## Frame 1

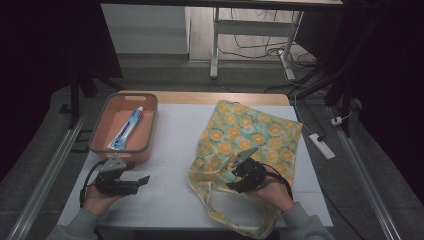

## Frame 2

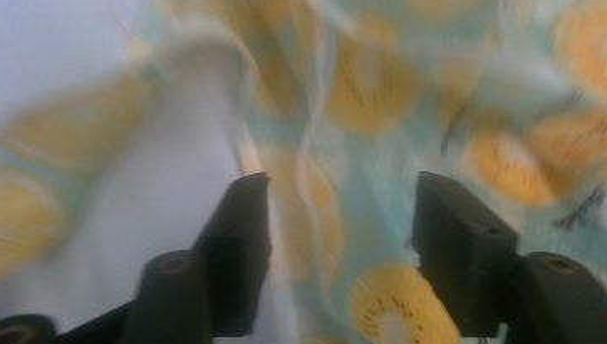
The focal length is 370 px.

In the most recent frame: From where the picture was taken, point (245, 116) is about 16.7 cm away.
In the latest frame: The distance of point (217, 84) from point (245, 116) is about 2.0 cm.
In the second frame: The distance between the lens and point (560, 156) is 15.4 cm.
